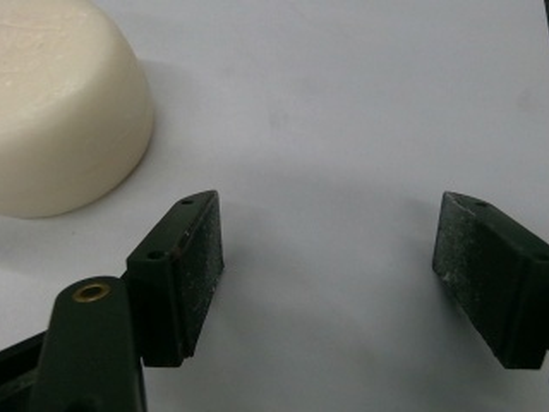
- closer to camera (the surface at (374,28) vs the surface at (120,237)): the surface at (120,237)
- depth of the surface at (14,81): 95 millimetres
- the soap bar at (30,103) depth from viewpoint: 92 millimetres
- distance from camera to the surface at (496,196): 118 millimetres
